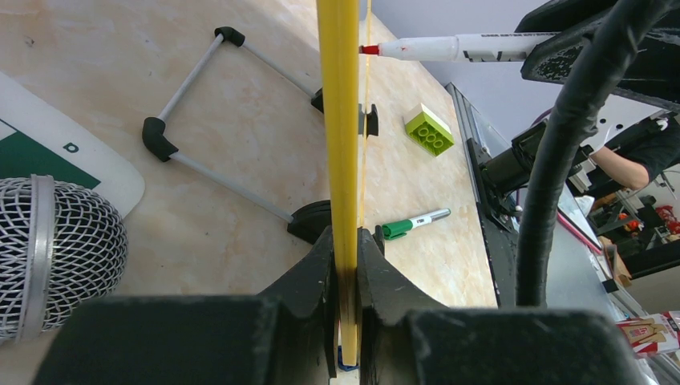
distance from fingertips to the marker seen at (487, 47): 9 cm.
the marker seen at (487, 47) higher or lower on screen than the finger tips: Higher.
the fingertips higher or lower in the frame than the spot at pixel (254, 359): Higher.
